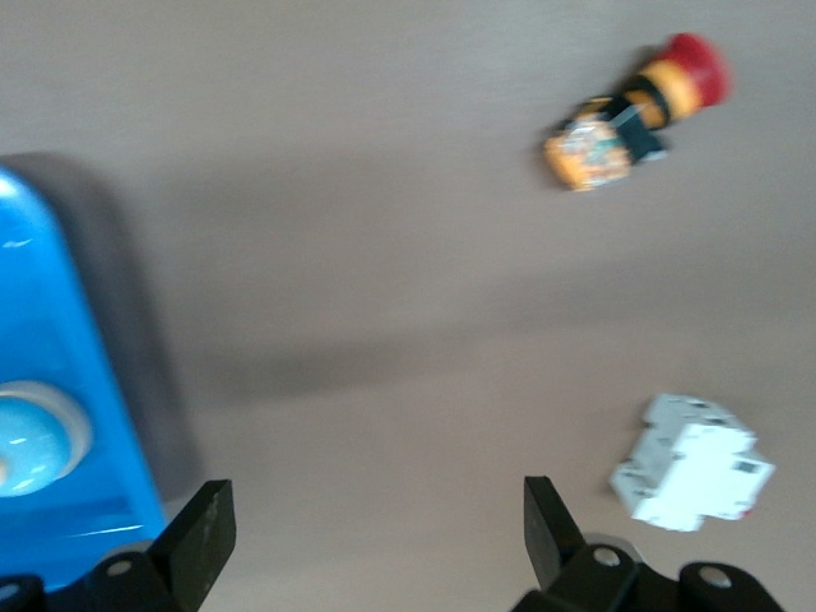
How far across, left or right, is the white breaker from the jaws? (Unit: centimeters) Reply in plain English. 18.0 cm to the right to line up with the white breaker.
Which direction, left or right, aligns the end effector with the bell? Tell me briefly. Left.
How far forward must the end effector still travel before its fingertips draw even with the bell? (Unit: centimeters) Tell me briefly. Looks like 10.0 cm.
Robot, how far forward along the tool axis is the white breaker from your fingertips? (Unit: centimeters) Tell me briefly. It's 12.2 cm.
